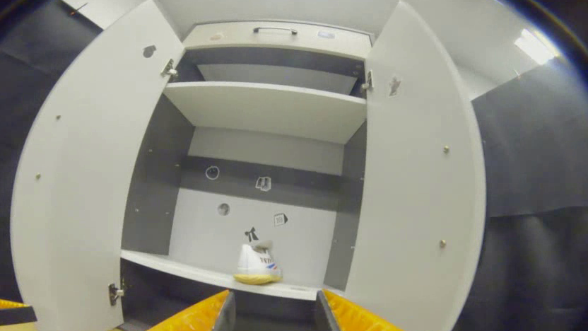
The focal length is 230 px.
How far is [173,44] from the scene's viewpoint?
0.45m

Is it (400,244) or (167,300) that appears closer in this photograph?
(400,244)

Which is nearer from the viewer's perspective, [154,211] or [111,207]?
[111,207]

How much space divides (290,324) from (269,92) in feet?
2.20

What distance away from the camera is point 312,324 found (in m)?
0.47

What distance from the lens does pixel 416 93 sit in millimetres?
258

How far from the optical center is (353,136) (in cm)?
62.8

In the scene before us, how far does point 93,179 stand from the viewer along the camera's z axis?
0.27m

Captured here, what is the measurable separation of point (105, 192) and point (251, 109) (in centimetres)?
41.6

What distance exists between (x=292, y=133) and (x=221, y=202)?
0.32 m

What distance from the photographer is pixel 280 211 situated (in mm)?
628

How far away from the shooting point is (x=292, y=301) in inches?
19.72

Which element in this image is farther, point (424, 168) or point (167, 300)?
point (167, 300)

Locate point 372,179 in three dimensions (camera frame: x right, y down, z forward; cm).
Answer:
(13.5, 2.3, 37.1)

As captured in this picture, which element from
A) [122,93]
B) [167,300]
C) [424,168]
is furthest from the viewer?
[167,300]

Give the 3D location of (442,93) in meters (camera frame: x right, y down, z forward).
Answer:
(0.162, -0.098, 0.199)

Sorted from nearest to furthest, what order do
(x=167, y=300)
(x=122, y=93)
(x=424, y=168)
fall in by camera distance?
(x=424, y=168), (x=122, y=93), (x=167, y=300)

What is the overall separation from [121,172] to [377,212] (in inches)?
18.49

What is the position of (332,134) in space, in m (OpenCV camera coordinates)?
(0.113, -0.105, 0.657)

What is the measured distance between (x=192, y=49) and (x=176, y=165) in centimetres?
39.7

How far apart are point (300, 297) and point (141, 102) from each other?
1.744 feet

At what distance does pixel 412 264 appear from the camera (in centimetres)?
19.0

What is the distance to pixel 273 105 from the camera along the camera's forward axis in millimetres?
551
